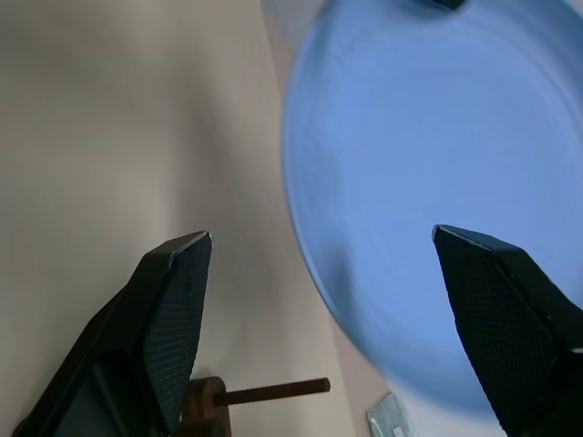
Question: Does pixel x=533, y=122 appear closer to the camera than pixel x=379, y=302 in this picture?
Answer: No

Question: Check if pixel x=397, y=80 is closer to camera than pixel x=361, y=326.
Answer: No

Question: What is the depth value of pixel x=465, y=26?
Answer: ~18.3 centimeters

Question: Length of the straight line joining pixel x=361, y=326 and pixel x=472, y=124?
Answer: ~11.9 centimeters

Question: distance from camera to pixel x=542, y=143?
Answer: ~19.2 centimeters

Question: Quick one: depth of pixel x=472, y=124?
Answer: ~17.9 centimeters

